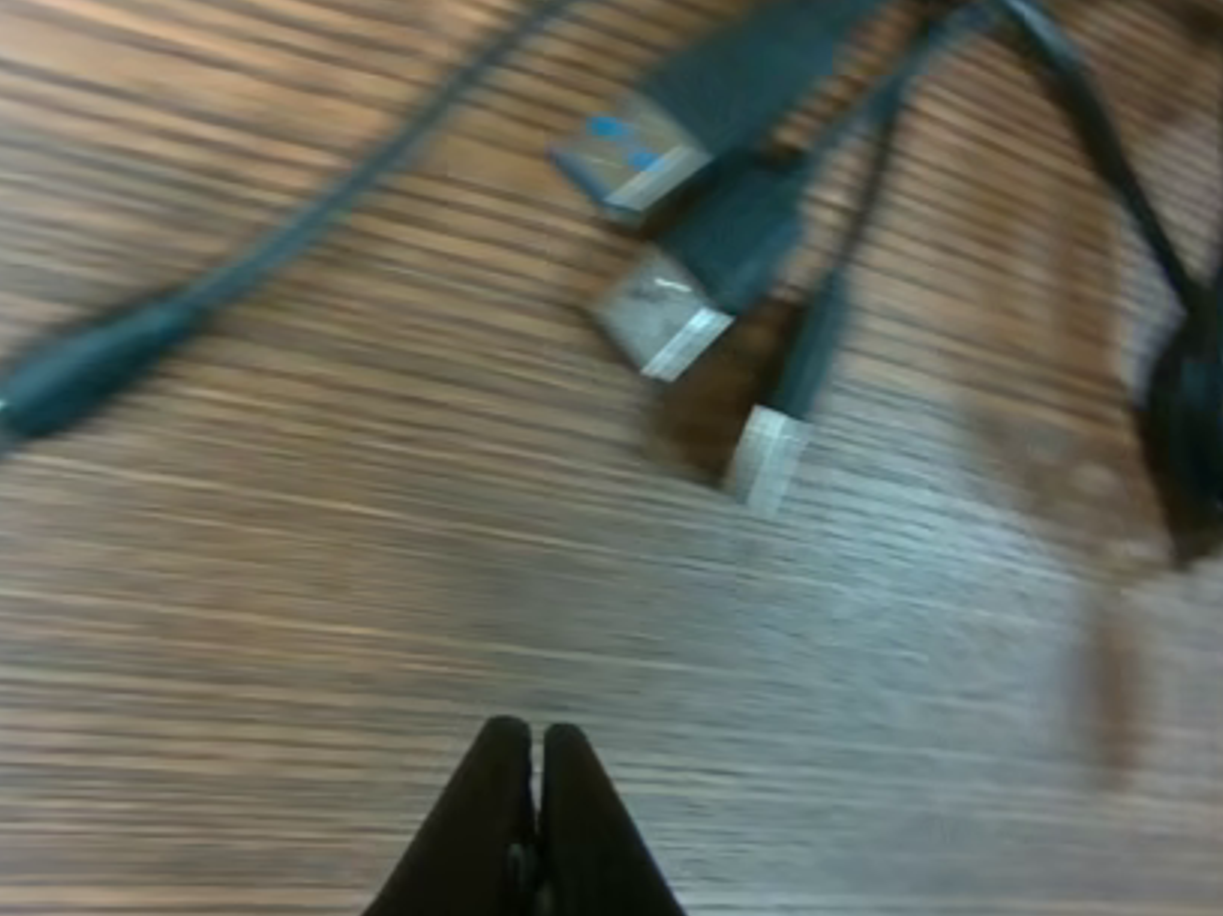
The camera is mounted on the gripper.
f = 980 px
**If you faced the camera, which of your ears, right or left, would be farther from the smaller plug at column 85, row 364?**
left

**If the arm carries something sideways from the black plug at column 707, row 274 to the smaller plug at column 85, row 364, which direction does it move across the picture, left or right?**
left

